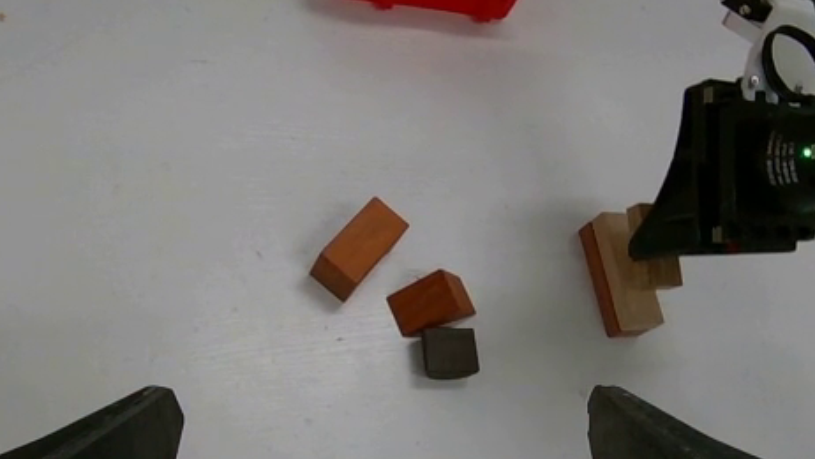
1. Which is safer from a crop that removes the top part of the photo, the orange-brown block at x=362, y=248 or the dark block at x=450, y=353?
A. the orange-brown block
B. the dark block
B. the dark block
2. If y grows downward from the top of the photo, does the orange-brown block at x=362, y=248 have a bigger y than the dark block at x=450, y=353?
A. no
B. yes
A. no
